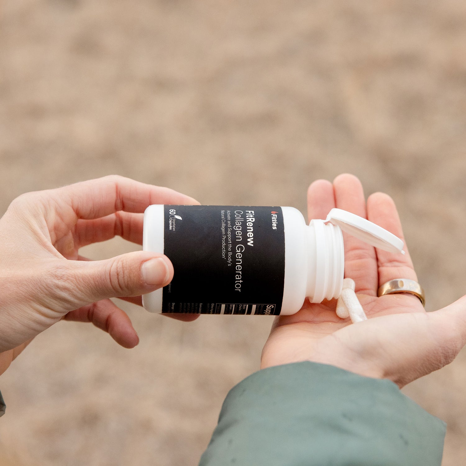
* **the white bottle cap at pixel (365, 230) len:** 1.6 in.
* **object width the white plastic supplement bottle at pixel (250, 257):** 1.9 in.
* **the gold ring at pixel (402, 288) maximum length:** 0.9 in.
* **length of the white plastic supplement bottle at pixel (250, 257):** 4.5 in.
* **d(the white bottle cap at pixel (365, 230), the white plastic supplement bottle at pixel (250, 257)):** 2.3 in.
